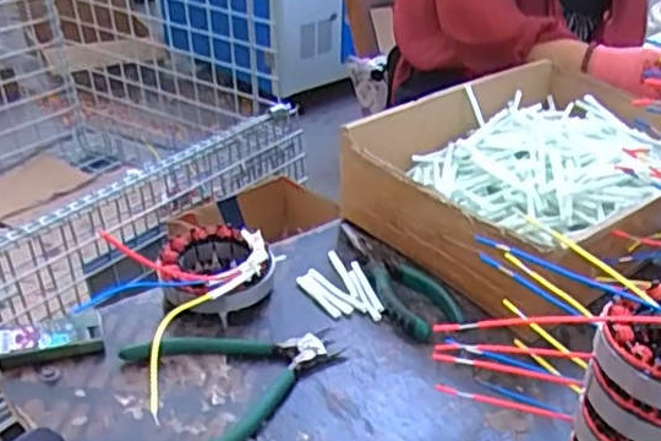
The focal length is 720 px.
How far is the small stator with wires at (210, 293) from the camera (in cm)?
55.0
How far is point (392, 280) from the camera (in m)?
0.600
